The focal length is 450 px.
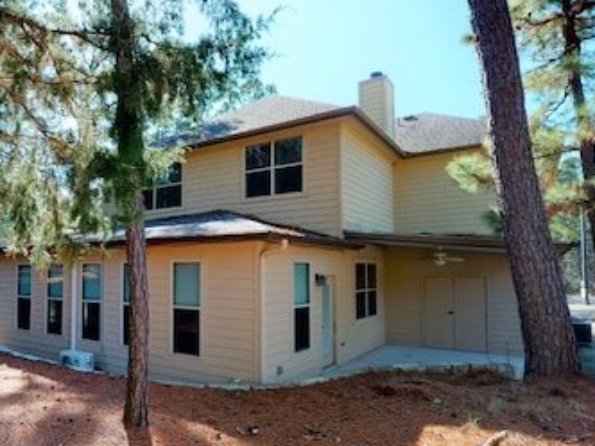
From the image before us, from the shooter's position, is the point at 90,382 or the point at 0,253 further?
the point at 0,253

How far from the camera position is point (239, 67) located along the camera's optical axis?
4363mm

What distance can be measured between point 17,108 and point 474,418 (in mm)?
6162

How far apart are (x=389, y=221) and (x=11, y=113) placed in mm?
10073

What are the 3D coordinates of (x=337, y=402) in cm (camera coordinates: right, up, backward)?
(52, -254, -629)

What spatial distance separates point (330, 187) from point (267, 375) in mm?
4128

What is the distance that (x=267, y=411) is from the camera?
585cm

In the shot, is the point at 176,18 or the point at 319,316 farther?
the point at 319,316

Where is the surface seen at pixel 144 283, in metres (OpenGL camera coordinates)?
(-1.80, -0.71, -4.98)

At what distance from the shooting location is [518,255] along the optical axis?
7190mm

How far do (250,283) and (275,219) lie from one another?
3.04m

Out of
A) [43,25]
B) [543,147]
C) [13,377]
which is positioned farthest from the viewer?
[543,147]

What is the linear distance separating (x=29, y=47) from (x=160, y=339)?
17.8ft

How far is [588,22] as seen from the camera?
8.89 metres

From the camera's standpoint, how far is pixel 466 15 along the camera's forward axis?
8.43m

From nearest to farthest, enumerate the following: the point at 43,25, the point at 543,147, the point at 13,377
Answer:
1. the point at 43,25
2. the point at 13,377
3. the point at 543,147

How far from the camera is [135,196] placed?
404 centimetres

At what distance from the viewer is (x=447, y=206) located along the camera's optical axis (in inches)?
503

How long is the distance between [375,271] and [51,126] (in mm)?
8922

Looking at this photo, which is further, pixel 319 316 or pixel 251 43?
pixel 319 316

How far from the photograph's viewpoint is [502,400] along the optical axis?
6.01 m

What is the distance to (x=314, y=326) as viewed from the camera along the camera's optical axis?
28.2ft

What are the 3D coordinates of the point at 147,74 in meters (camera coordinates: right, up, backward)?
(-1.37, 1.32, -3.98)
